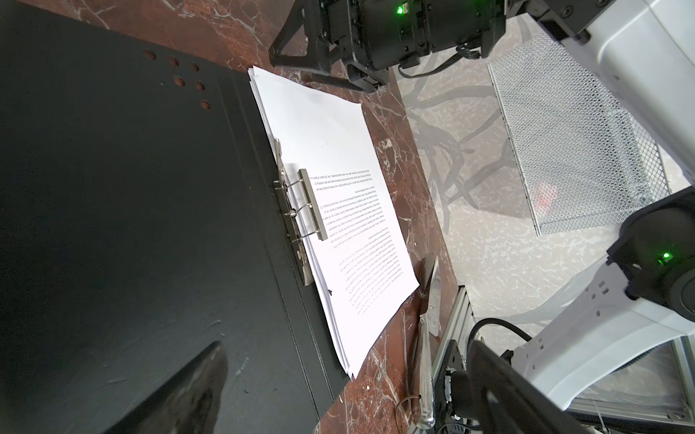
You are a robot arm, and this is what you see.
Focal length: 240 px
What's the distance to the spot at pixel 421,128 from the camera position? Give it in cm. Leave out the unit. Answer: 67
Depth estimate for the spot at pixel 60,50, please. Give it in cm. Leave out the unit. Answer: 14
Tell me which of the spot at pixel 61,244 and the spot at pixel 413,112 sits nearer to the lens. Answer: spot at pixel 61,244
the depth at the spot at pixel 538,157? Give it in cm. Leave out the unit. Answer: 54
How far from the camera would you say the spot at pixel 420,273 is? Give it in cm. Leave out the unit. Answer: 47
